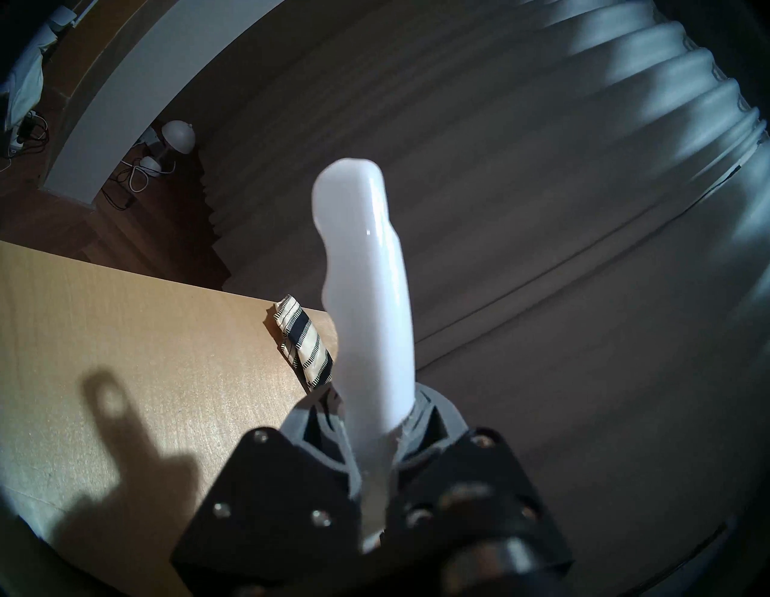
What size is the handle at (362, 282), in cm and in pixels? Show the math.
Actual span ≈ 8.7 cm
Opposite edges: (344, 158), (386, 434)
Span in the image = √((386 − 344)² + (434 − 158)²) = 279 px
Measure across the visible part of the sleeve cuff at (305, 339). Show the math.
Actual span ≈ 4.2 cm
Opposite edges: (282, 353), (318, 332)
Span in the image = √((318 − 282)² + (353 − 332)²) = 42 px
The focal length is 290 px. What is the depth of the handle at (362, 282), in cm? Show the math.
Distance = focal length × actual span / span in the image = 290 × 8.7 / 279 = 9.0 cm
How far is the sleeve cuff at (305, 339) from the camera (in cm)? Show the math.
Distance = focal length × actual span / span in the image = 290 × 4.2 / 42 = 29.0 cm
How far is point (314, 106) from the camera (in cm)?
137.9
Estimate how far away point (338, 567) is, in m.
0.044
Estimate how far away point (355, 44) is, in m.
1.379
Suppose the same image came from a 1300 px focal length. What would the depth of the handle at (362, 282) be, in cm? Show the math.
Distance = focal length × actual span / span in the image = 1300 × 8.7 / 279 = 40.5 cm
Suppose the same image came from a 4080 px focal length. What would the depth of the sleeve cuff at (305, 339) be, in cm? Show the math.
Distance = focal length × actual span / span in the image = 4080 × 4.2 / 42 = 408.0 cm
